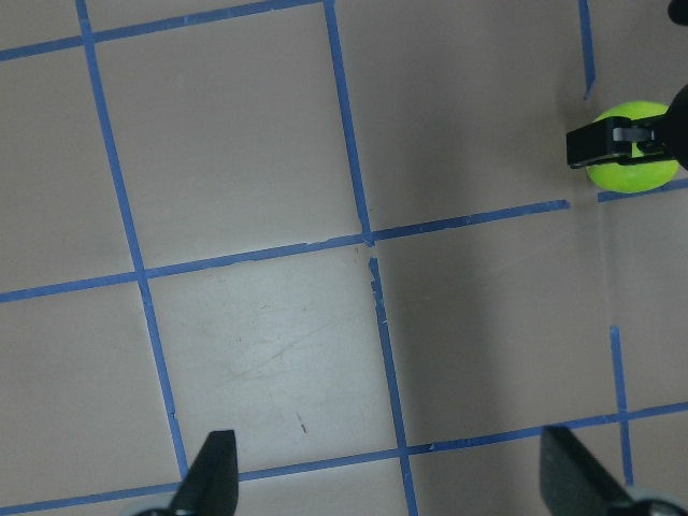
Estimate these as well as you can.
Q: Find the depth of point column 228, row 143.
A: 19.7 inches
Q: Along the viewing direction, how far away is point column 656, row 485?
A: 21.5 inches
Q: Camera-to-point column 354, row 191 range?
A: 19.9 inches
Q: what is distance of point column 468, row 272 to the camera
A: 20.3 inches
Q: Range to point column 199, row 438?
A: 21.4 inches
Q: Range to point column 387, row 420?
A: 21.2 inches
